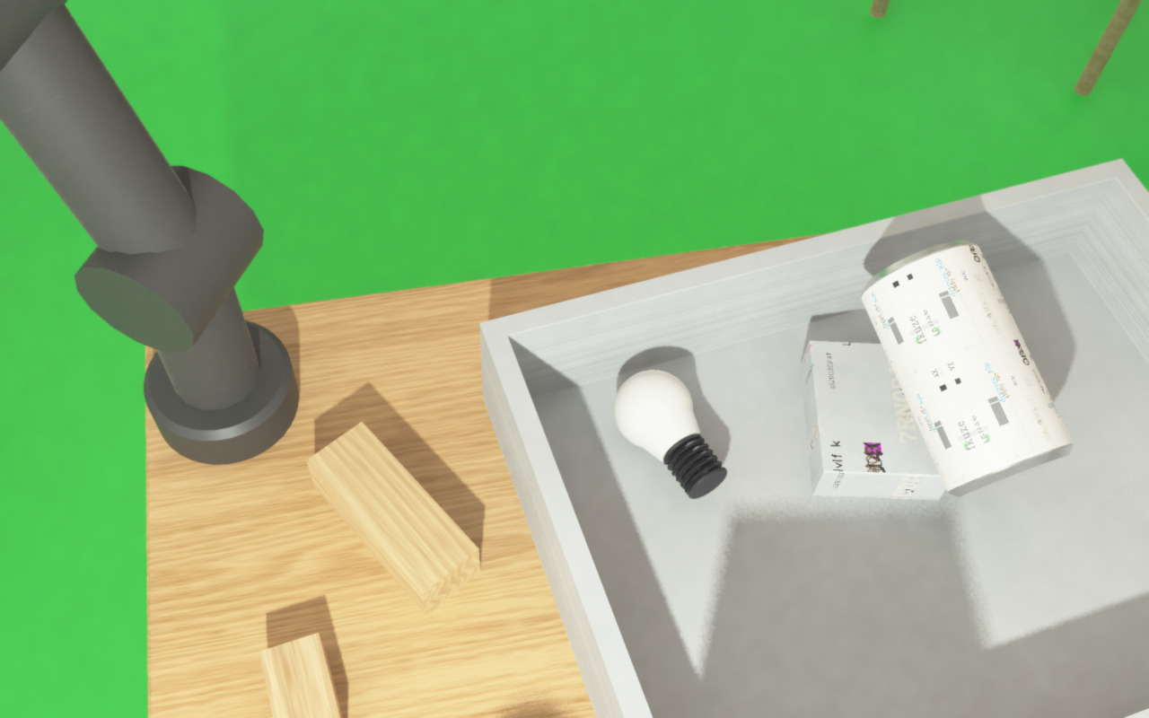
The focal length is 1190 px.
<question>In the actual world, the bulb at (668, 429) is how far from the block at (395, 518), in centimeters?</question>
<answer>approx. 15.1 centimeters</answer>
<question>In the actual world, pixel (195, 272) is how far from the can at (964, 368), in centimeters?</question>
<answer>approx. 37.3 centimeters</answer>
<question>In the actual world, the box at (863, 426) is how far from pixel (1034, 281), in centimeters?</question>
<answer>approx. 18.5 centimeters</answer>
